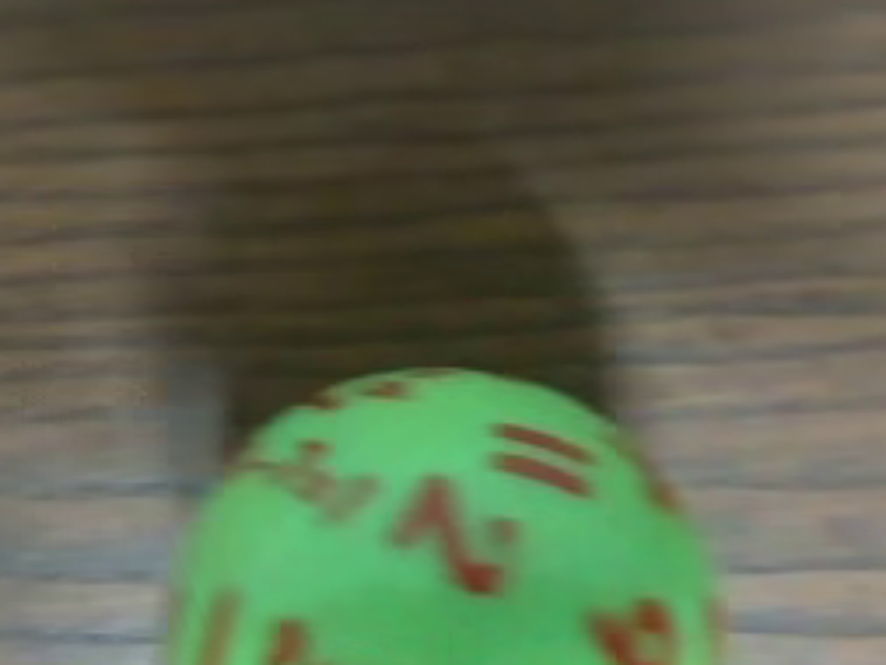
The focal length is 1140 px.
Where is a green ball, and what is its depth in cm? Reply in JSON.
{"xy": [443, 642], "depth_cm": 10.6}
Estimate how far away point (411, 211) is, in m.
0.17
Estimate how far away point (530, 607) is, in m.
0.11
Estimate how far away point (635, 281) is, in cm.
16.8
